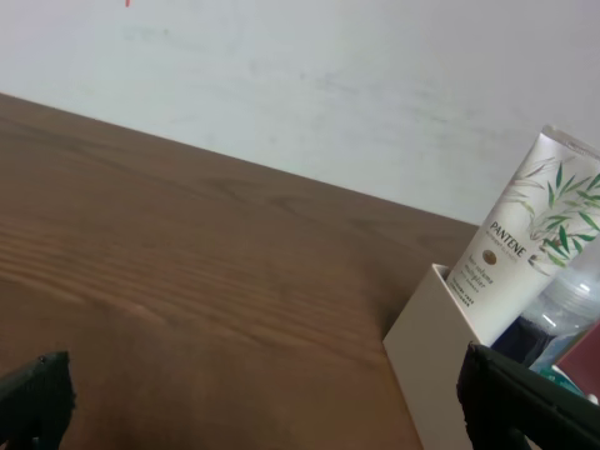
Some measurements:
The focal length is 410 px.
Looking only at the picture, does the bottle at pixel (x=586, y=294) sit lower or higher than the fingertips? higher
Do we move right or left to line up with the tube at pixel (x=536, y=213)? right
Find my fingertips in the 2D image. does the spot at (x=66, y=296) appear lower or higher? higher
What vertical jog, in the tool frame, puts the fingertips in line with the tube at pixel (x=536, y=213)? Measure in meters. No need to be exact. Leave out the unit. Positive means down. 0.03
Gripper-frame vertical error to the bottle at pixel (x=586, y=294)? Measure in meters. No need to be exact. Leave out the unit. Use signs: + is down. 0.09
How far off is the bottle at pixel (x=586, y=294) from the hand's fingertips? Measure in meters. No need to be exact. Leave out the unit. 0.29
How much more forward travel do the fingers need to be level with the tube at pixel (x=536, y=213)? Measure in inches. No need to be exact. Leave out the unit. 6
